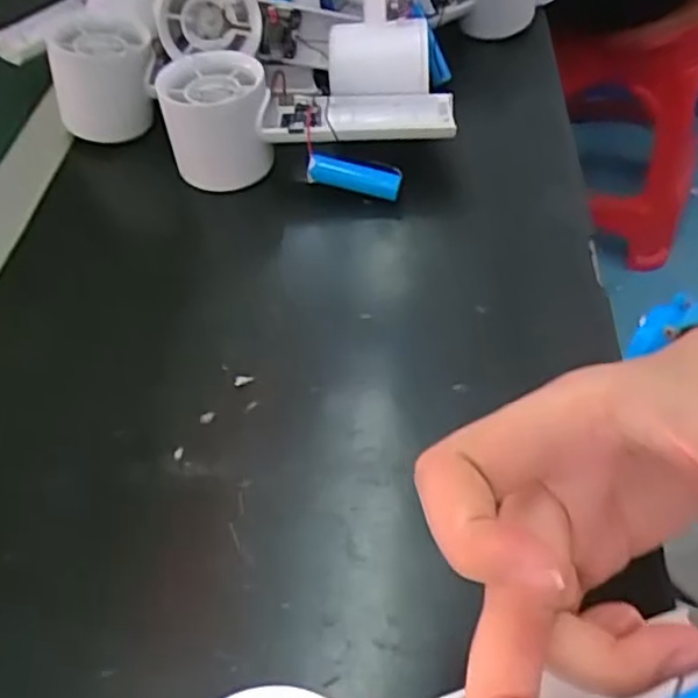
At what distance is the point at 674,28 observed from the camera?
45.10 inches

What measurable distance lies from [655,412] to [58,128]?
39.4 centimetres

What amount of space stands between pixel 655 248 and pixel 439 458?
1.41m

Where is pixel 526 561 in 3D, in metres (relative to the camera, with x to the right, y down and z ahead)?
(0.038, 0.046, 0.158)

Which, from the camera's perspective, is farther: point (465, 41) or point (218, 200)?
point (465, 41)

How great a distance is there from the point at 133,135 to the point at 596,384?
13.56 inches

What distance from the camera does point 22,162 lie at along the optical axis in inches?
17.93

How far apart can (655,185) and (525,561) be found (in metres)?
1.37

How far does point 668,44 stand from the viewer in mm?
1158

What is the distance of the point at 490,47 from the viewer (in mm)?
506

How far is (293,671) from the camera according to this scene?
24.8cm

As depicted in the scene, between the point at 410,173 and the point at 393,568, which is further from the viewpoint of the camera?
the point at 410,173

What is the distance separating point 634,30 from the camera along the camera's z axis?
1.07m

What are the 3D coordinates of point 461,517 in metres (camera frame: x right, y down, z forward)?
(0.025, 0.038, 0.165)

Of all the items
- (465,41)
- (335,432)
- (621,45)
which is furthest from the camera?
(621,45)

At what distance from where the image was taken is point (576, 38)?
3.138 feet

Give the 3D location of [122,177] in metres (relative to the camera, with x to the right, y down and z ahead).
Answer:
(-0.136, -0.103, 0.444)

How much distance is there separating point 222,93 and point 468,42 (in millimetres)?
201

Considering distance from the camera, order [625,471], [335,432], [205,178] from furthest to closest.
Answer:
[205,178] → [335,432] → [625,471]

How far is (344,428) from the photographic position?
12.02 inches

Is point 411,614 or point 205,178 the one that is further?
point 205,178

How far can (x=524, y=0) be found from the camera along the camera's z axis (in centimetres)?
52.5

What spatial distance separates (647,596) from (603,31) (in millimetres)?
969
